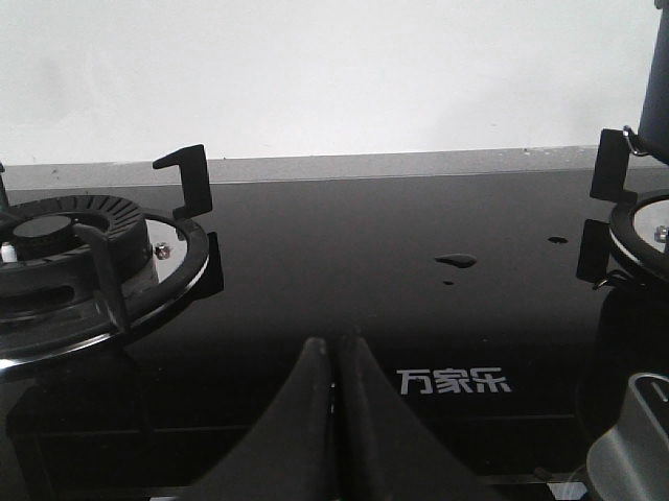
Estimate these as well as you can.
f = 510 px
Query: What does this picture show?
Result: A close view of a glossy black gas stove with a burner on the left, part of another on the right, white Chinese lettering near the front and a pale wall behind.
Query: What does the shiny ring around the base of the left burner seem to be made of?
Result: Metal
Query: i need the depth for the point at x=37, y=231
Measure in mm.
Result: 292
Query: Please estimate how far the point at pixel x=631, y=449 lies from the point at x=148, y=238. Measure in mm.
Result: 273
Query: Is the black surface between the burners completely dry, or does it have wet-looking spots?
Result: It has wet-looking spots
